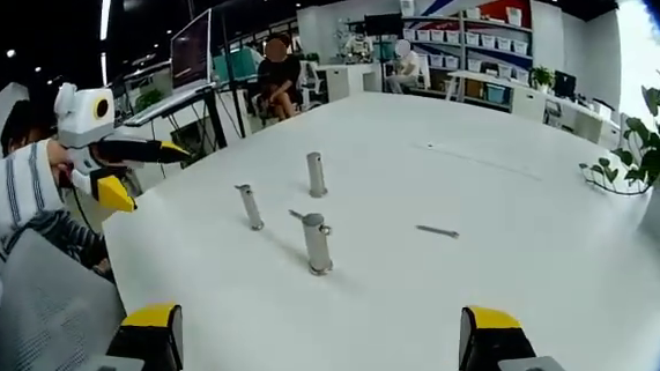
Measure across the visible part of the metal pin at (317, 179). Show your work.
Real span ≈ 6.6 cm
Edges: (315, 152), (319, 196)
Span in the image = √((319 - 315)² + (196 - 152)²) = 44 px
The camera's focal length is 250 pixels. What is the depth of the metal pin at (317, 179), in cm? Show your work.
Depth = focal length · real span / span in the image = 250 · 6.6 / 44 = 37.5 cm
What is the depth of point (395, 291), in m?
0.211
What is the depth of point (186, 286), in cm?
24.8
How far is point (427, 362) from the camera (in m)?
0.146
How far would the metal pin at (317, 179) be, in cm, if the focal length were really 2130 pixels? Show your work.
Depth = focal length · real span / span in the image = 2130 · 6.6 / 44 = 319.5 cm
